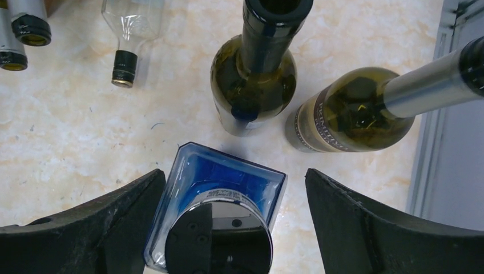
**With depth measured from the camera, does `depth(the black cap near column 31, row 28) > depth(the wine bottle near column 132, row 16)` hold?**
No.

**In a Ken Burns effect going from the black cap near column 31, row 28 to the wine bottle near column 132, row 16, does the view drift left or right?**
Right.

**To tow the black cap near column 31, row 28 closer to the centre of the photo, which side of it should the rope be tied to, left or right?**
Right.

**Someone who gets it wrong says the wine bottle near column 132, row 16 is on which side of the gripper in the camera view, right or left?**
Right.

